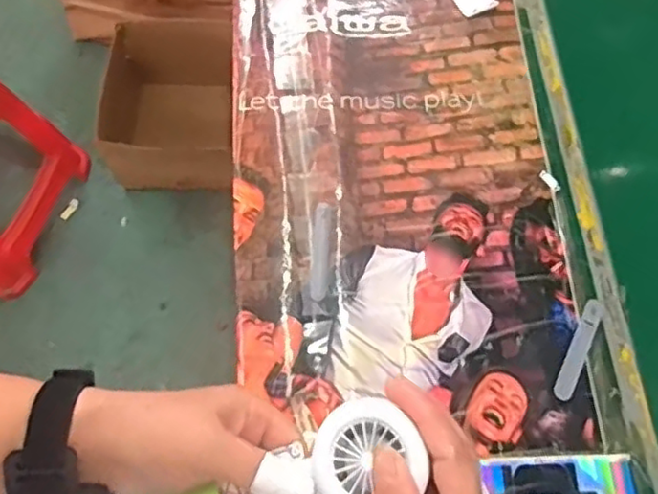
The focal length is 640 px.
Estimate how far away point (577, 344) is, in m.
0.57
